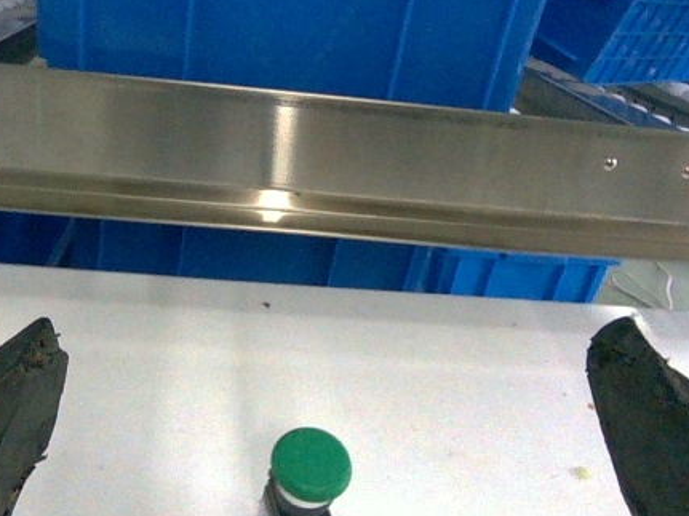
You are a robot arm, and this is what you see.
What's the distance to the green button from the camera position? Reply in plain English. Close to 297 mm.
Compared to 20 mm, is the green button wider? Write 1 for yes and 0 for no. 1
